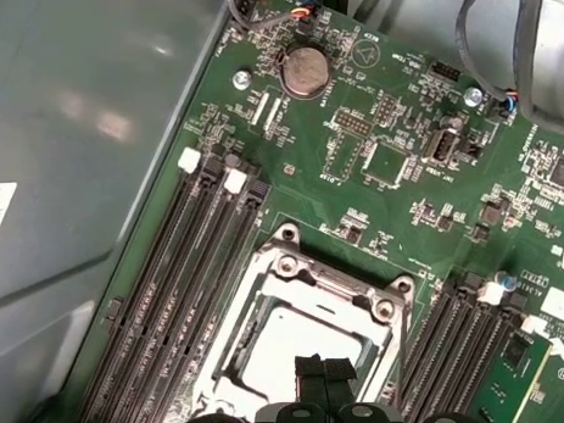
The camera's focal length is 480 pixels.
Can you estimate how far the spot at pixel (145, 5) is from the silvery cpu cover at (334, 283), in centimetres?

13.1 cm.

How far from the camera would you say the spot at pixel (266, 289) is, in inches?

8.2 in.

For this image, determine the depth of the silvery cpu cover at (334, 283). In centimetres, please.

20.7 cm.

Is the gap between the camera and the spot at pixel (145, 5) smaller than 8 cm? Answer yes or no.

No.

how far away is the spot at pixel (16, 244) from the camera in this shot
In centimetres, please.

12.5 cm.

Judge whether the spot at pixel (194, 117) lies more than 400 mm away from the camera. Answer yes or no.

No.

